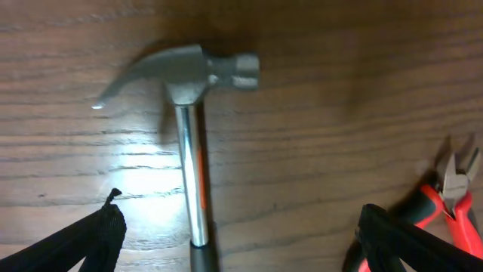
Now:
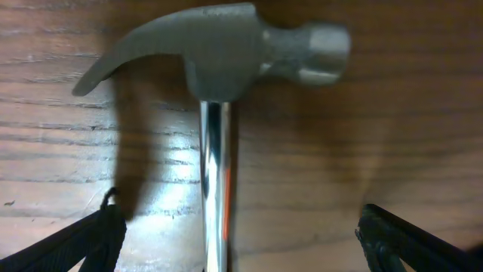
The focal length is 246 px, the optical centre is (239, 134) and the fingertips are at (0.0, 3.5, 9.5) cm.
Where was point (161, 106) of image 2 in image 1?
[151, 113]
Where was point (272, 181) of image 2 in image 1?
[234, 163]
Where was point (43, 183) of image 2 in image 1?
[68, 177]
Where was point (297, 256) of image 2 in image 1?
[263, 224]
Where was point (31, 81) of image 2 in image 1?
[62, 103]
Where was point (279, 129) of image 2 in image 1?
[233, 123]
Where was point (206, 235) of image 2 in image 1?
[190, 213]
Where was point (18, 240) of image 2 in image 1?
[47, 226]
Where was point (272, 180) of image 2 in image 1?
[234, 161]
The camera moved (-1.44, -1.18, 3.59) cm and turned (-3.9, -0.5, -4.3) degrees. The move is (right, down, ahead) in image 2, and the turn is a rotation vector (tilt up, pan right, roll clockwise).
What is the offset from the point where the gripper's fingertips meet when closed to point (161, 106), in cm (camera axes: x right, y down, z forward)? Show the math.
In image 1: (151, 113)
Lens distortion: small
With the camera's turn undone = (151, 113) rotated by (3.9, 0.5, 4.3) degrees = (155, 90)
Disparity in y = 90 − 106 = -16 px
Pixels from centre = 90 − 134 = -44 px
Depth = (focal length × move down − pixels from centre × move ahead) / disparity = (246 × (-1.18) − (-44) × 3.59) / (-16) = (-290.28 − (-157.96)) / (-16) = -132.32 / (-16) = 8.3 cm
Right of the camera = (x − centre x) × depth / focal length = (161 − 239) × 8.3 / 246 = -2.6 cm
Down from the camera = (y − centre y) × depth / focal length = (106 − 134) × 8.3 / 246 = -0.9 cm
Offset = (right, down, depth) − fingertips = (-2.6, -0.9, 8.3) − (0.0, 3.5, 9.5) = (-2.6, -4.4, -1.2) cm
Would closing now pinch that exact spot? no
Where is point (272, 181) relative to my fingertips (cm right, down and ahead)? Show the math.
In image 1: (234, 163)
Lens distortion: small
With the camera's turn undone = (234, 163) rotated by (3.9, 0.5, 4.3) degrees = (235, 146)
Disparity in x = 235 − 272 = -37 px
Pixels from centre = 235 − 239 = -4 px
Depth = (focal length × move right − pixels from centre × move ahead) / disparity = (246 × (-1.44) − (-4) × 3.59) / (-37) = (-354.24 − (-14.36)) / (-37) = -339.88 / (-37) = 9.2 cm
Right of the camera = (x − centre x) × depth / focal length = (272 − 239) × 9.2 / 246 = 1.2 cm
Down from the camera = (y − centre y) × depth / focal length = (181 − 134) × 9.2 / 246 = 1.8 cm
Offset = (right, down, depth) − fingertips = (1.2, 1.8, 9.2) − (0.0, 3.5, 9.5) = (1.2, -1.7, -0.3) cm
Would closing now pinch that exact spot? maybe
